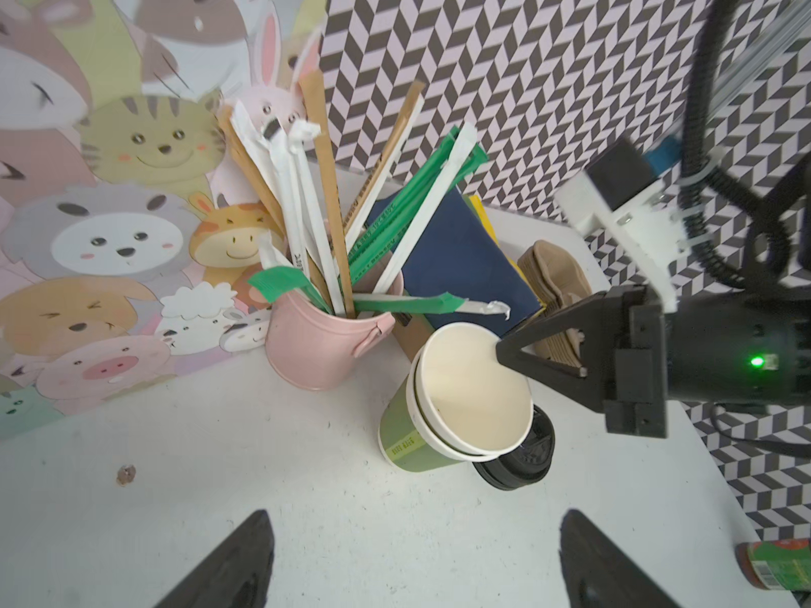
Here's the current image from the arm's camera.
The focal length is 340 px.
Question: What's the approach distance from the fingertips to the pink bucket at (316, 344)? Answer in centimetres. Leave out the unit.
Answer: 16.7

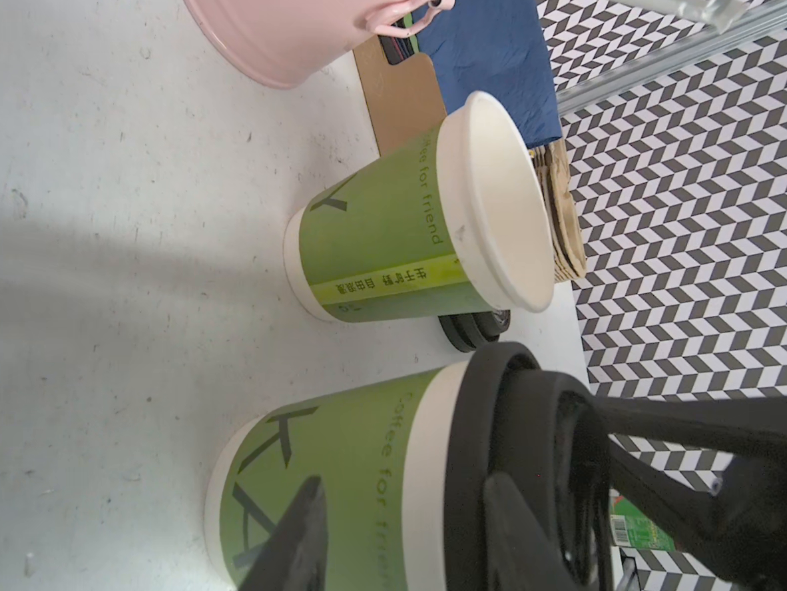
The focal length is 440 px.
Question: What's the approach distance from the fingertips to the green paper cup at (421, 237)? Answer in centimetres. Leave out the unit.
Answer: 10.3

